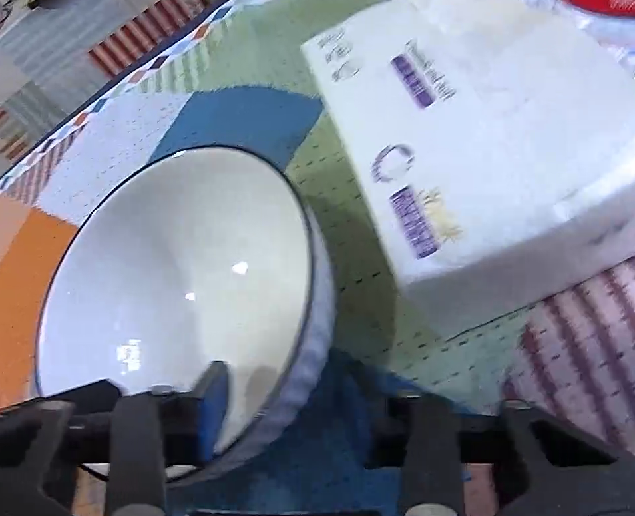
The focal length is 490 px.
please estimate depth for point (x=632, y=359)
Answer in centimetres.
roughly 13.1 centimetres
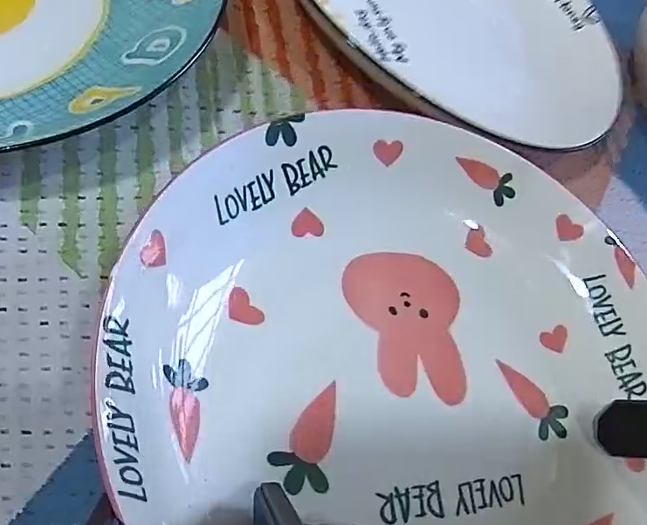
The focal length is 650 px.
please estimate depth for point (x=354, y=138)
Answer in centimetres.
roughly 21.0 centimetres
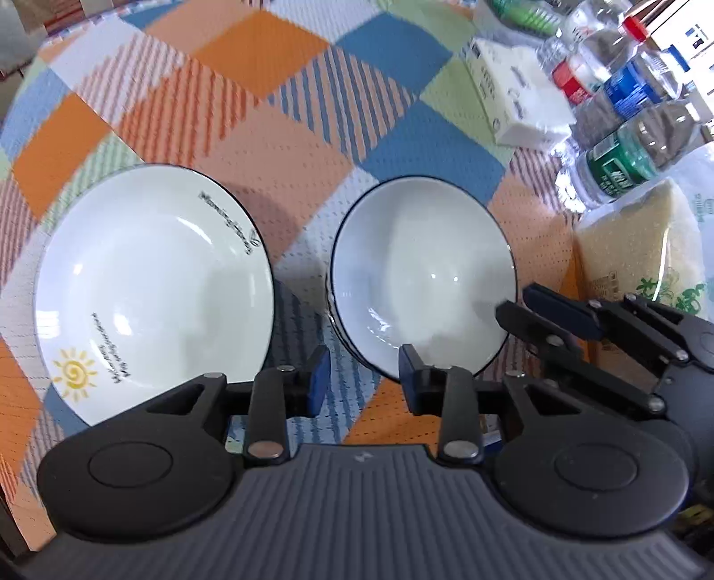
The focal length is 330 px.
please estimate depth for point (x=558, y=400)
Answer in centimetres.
roughly 7.6 centimetres
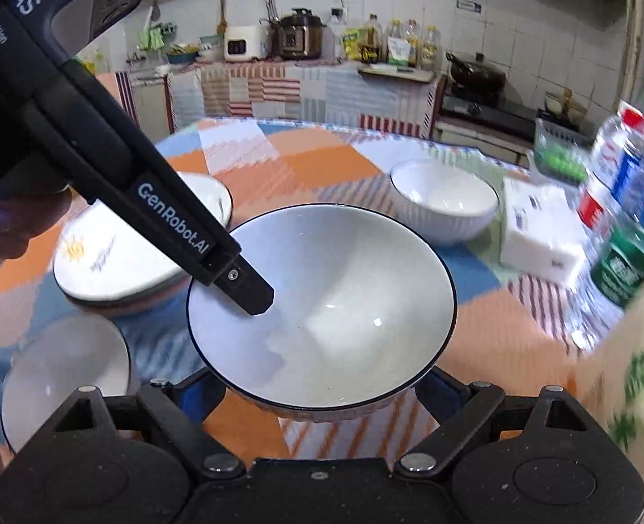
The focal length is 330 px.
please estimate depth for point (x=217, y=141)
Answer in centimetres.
roughly 59.5 centimetres
